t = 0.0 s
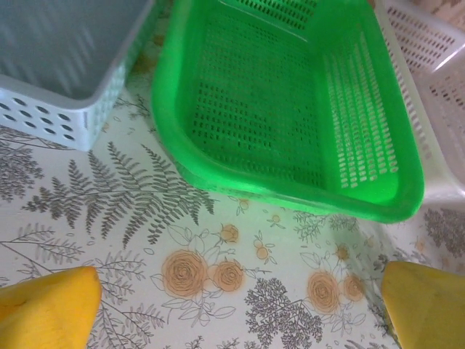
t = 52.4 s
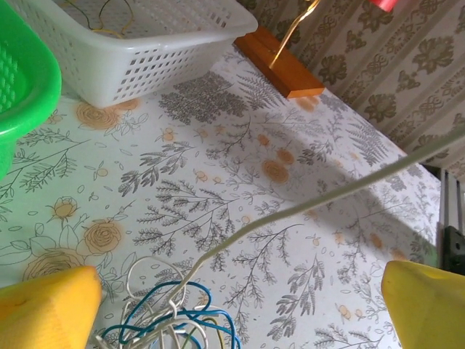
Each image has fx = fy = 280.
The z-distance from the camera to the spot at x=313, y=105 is 53.8 centimetres.
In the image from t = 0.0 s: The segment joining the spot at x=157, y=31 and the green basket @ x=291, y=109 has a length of 19.8 centimetres.
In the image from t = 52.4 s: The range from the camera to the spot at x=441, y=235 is 45.0 centimetres.
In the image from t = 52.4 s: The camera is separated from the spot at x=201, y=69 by 39.6 centimetres.
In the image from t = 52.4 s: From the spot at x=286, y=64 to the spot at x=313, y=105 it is 10.2 centimetres.
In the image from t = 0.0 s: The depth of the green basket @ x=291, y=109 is 38.5 centimetres.
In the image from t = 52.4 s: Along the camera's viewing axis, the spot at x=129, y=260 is 22.4 centimetres out.
